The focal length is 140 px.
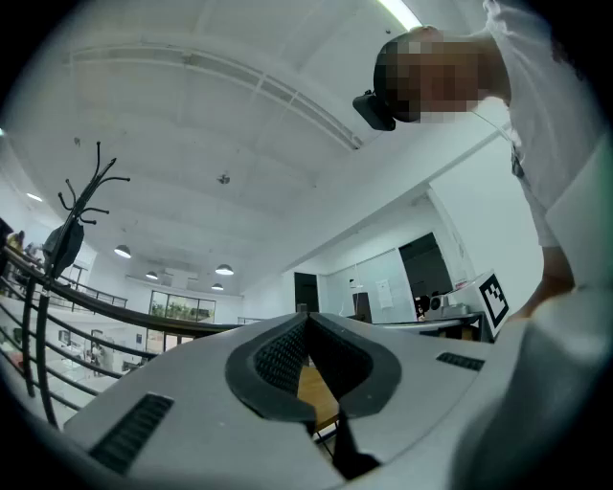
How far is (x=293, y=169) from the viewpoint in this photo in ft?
10.77

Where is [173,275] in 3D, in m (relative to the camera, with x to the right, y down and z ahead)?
(-7.010, 1.627, 5.906)

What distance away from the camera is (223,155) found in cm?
266.4

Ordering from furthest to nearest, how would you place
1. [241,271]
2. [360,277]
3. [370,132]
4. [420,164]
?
[241,271], [360,277], [370,132], [420,164]

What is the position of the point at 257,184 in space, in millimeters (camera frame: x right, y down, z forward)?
(-1325, -1585, 3534)

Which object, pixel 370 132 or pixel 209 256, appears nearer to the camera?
pixel 370 132

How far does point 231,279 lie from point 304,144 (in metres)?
8.38

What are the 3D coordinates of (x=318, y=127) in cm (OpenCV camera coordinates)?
(21.3, -228.6, 237.7)

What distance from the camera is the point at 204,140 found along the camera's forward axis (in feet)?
7.36

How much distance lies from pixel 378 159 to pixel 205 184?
414.8 cm

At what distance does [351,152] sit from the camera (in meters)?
2.81

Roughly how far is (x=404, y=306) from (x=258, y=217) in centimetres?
528.6

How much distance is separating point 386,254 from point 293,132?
4.14 metres

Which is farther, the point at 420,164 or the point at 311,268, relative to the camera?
the point at 311,268

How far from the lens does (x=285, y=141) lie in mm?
2604

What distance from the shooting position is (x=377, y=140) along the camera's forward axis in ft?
7.66

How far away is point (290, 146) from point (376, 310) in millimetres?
4977

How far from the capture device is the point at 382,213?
2.27 meters

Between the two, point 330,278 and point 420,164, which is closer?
point 420,164

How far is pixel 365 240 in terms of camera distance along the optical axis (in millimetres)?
4859

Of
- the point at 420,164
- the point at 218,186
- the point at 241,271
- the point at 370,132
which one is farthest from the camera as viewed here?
the point at 241,271

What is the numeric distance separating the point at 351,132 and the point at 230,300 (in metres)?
10.00

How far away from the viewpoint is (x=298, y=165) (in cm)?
317.0
